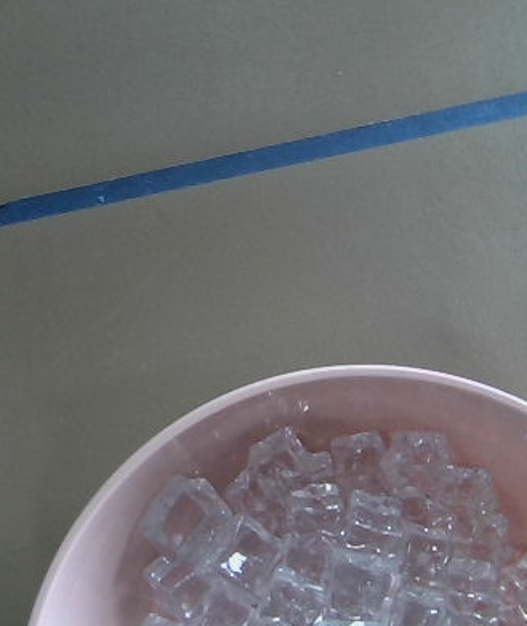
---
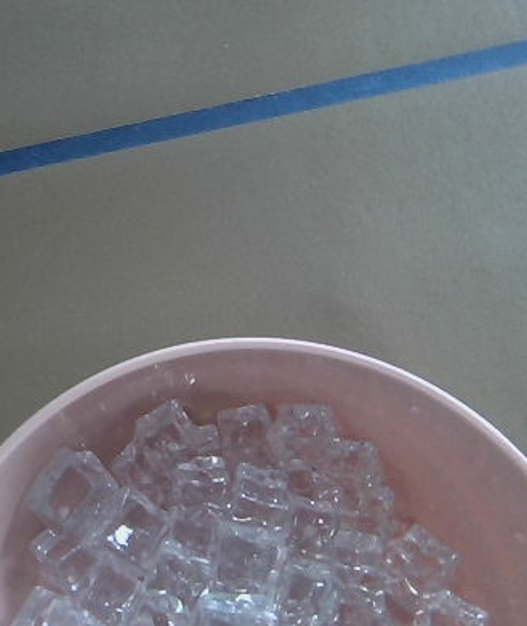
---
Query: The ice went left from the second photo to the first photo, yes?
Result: No
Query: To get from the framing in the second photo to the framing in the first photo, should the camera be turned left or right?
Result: Left
